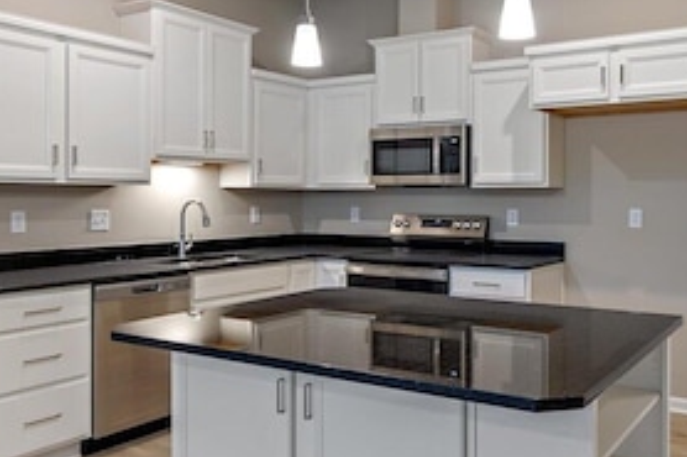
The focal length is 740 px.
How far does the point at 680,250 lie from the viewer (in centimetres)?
420

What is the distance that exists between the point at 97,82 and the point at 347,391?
273 centimetres

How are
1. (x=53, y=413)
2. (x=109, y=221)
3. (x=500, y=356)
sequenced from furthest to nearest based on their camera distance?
(x=109, y=221) > (x=53, y=413) > (x=500, y=356)

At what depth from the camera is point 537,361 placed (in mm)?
1851

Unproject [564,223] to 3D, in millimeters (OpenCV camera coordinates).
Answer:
(1434, -36, 4644)

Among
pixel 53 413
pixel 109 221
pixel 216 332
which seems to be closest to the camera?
pixel 216 332

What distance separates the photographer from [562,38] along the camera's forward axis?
467 centimetres

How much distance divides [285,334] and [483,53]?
314 centimetres

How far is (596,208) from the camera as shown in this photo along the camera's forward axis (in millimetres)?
4509

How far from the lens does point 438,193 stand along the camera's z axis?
5.23 m

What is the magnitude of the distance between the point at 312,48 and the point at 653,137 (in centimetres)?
251

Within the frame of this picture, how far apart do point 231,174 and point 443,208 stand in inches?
59.5

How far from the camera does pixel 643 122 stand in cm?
431

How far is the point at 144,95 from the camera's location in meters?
4.36

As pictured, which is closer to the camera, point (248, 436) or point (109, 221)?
point (248, 436)

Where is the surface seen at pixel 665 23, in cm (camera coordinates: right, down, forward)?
(196, -125, 429)

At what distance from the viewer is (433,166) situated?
15.9ft

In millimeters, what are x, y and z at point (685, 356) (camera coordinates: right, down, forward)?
(2035, 758, 4236)

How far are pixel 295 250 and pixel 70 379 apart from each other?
1.92 metres

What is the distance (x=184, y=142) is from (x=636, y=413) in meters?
3.25

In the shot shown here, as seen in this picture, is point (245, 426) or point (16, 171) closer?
point (245, 426)

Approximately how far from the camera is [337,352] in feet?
6.60

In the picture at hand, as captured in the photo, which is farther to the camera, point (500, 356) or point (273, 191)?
point (273, 191)
